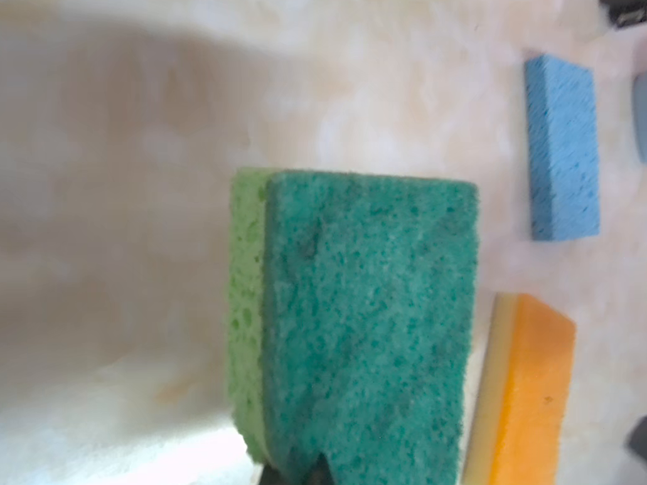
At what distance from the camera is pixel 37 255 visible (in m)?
0.127

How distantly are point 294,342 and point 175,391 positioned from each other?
0.309 ft

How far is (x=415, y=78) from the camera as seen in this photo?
0.775 ft

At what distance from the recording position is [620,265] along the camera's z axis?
0.409 m

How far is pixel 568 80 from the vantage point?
31.5 centimetres

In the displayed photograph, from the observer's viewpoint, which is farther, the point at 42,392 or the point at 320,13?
the point at 320,13

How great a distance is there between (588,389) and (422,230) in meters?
0.347

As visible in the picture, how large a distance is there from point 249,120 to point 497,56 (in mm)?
196

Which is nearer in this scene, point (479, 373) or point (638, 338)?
point (479, 373)

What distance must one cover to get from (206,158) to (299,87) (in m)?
0.056

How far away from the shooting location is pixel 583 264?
36.2 centimetres

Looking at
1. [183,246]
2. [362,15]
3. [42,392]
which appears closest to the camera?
[42,392]

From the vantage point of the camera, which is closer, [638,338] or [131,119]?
[131,119]

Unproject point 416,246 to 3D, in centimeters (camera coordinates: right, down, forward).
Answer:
(2.1, 0.1, 10.2)

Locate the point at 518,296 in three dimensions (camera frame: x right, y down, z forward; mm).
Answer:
(120, 31, 273)

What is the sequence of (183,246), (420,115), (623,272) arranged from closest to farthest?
(183,246) < (420,115) < (623,272)

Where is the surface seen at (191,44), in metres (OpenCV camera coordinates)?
(-0.051, -0.072, 0.158)

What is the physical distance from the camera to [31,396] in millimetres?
126

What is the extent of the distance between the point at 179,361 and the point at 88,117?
87 mm

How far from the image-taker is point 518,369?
10.39 inches

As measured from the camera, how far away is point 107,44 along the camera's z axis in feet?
0.457

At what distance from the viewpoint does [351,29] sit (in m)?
0.207

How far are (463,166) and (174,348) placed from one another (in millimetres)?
195
